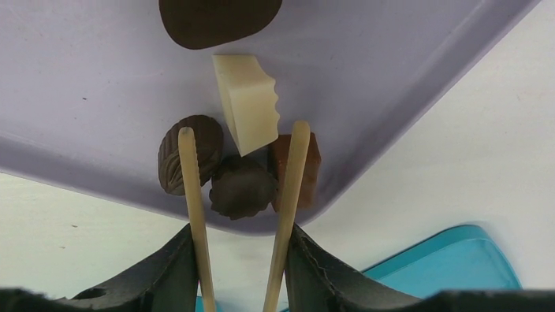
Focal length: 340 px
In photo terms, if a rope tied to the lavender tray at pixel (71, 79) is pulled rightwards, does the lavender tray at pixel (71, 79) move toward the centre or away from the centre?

toward the centre

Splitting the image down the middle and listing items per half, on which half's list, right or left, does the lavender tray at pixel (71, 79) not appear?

right

